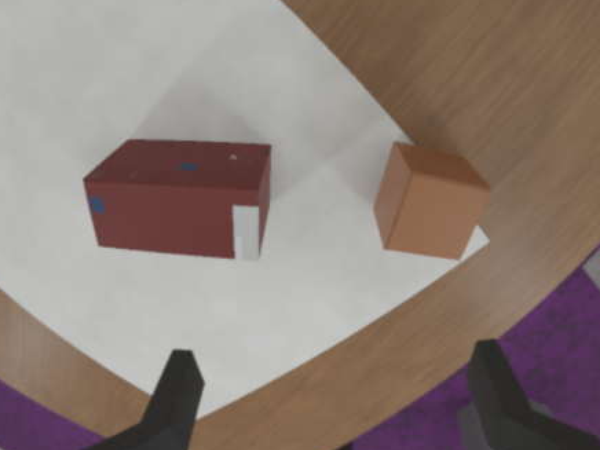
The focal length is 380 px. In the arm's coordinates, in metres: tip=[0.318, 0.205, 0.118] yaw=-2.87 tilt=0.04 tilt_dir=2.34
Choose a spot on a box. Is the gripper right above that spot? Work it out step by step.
Box: at (182, 197)
Where the gripper would land: (326, 211)
Error right in the picture ~ -0.057 m
Error up in the picture ~ 0.038 m
Picture right, in the arm's axes = (cos(yaw), sin(yaw)) = (cos(-2.87), sin(-2.87)) = (-0.963, -0.268)
Picture up, in the arm's axes = (-sin(yaw), cos(yaw)) = (0.268, -0.963)
Move = error right * picture right + error up * picture up = -0.057 * (-0.963, -0.268) + 0.038 * (0.268, -0.963) = (0.065, -0.021) m
Target = tip + move = (0.318, 0.205) + (0.065, -0.021) = (0.383, 0.184) m
Distance to move = sqrt(0.065**2 + (-0.021)**2) = 0.068 m
Lined up (within 0.02 m)? 0.068 >= 0.02, so no
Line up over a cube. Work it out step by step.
Cube: at (428, 202)
Where the gripper would land: (326, 211)
Error right in the picture ~ 0.043 m
Error up in the picture ~ 0.025 m
Picture right, in the arm's axes = (cos(yaw), sin(yaw)) = (cos(-2.87), sin(-2.87)) = (-0.963, -0.268)
Picture up, in the arm's axes = (-sin(yaw), cos(yaw)) = (0.268, -0.963)
Move = error right * picture right + error up * picture up = 0.043 * (-0.963, -0.268) + 0.025 * (0.268, -0.963) = (-0.035, -0.036) m
Target = tip + move = (0.318, 0.205) + (-0.035, -0.036) = (0.283, 0.169) m
Distance to move = sqrt((-0.035)**2 + (-0.036)**2) = 0.050 m
Lined up to begin with (within 0.02 m)? 0.050 >= 0.02, so no
